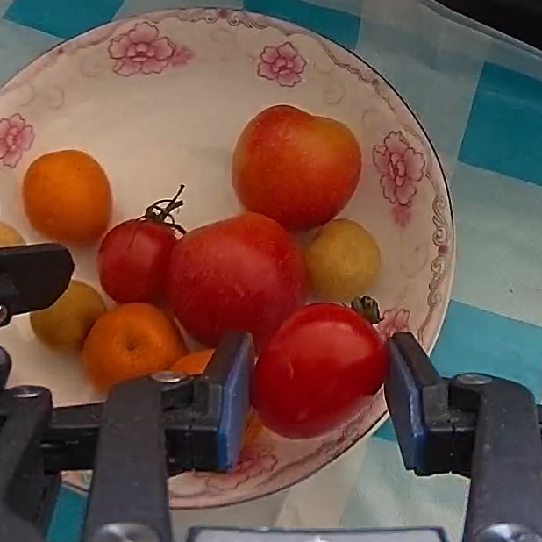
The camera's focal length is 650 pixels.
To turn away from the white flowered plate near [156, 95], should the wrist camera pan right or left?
right

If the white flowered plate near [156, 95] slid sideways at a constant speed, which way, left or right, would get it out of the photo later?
right

